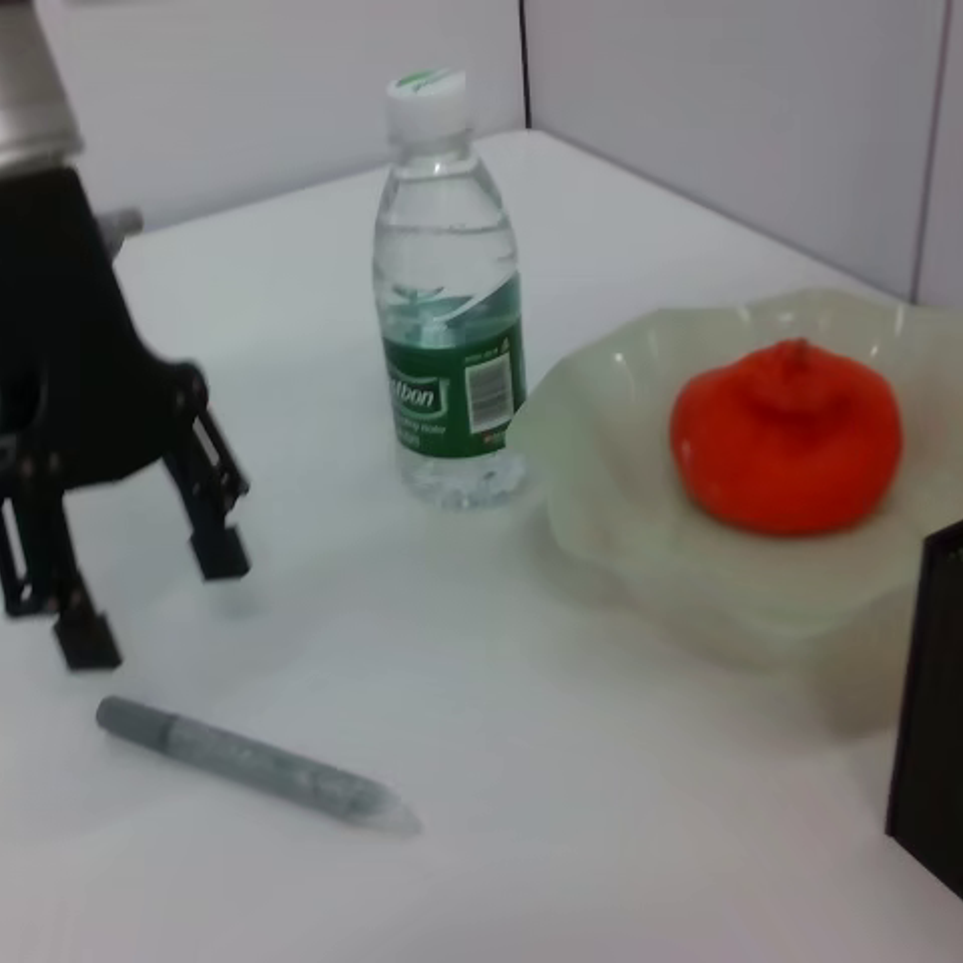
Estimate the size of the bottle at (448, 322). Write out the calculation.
Physical size ≈ 18.2 cm
Endpoints: (431, 71), (462, 509)
Size in pixels = √((462 − 431)² + (509 − 71)²) = 439 px
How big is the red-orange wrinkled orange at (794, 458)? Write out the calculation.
Physical size ≈ 7.4 cm
Endpoints: (759, 352), (819, 533)
Size in pixels = √((819 − 759)² + (533 − 352)²) = 191 px
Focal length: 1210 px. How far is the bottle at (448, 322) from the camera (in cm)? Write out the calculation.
Depth = focal length × physical size / size in pixels = 1210 × 18.2 / 439 = 50.2 cm
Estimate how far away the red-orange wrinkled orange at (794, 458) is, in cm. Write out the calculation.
Depth = focal length × physical size / size in pixels = 1210 × 7.4 / 191 = 46.9 cm
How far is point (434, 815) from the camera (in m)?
0.396
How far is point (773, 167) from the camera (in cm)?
69.8
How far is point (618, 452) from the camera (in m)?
0.516
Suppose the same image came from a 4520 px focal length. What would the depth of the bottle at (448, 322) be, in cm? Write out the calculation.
Depth = focal length × physical size / size in pixels = 4520 × 18.2 / 439 = 187.4 cm
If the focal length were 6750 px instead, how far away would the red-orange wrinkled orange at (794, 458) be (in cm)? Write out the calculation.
Depth = focal length × physical size / size in pixels = 6750 × 7.4 / 191 = 261.5 cm
